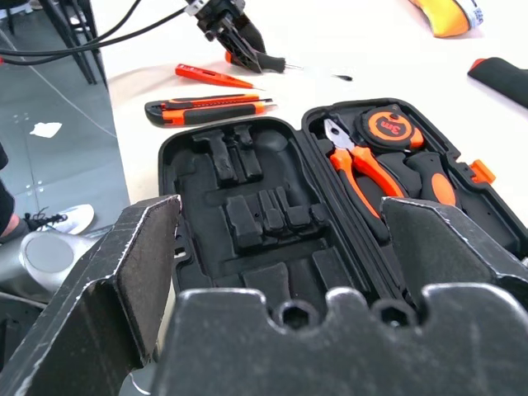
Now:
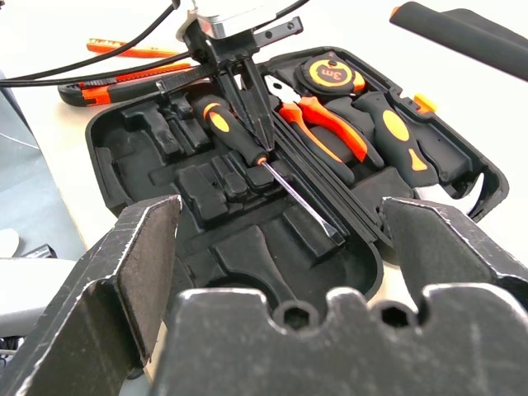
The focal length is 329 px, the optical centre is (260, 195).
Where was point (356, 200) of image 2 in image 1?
[384, 258]
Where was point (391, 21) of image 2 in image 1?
[469, 74]
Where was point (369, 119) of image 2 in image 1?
[417, 178]
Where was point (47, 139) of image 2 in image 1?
[129, 148]
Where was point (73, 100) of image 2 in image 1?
[154, 119]
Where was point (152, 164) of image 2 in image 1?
[207, 186]
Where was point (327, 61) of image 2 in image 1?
[389, 113]
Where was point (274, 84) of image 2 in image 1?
[332, 129]
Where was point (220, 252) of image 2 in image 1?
[246, 280]
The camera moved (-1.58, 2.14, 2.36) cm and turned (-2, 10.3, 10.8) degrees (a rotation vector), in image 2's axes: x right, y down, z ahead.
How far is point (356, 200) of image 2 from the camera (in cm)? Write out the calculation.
Match in image 1: (384, 258)
Lens distortion: small
With the camera's turn undone = (384, 258) rotated by (2, -10.3, -10.8) degrees = (328, 226)
Parallax in x = 328 - 356 = -28 px
Pixels from centre = 328 - 260 = 68 px
Depth = (focal length · move right - pixels from centre · move ahead) / parallax = (329 · (-1.58) - 68 · 2.36) / (-28) = (-519.82 - 160.48) / (-28) = -680.3 / (-28) = 24.3 cm
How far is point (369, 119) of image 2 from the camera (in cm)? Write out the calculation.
Match in image 1: (417, 178)
Lens distortion: small
With the camera's turn undone = (417, 178) rotated by (2, -10.3, -10.8) degrees = (344, 146)
Parallax in y = 146 - 119 = 27 px
Pixels from centre = 146 - 195 = -49 px
Depth = (focal length · move down - pixels from centre · move ahead) / parallax = (329 · 2.14 - (-49) · 2.36) / 27 = (704.06 - (-115.64)) / 27 = 819.7 / 27 = 30.4 cm
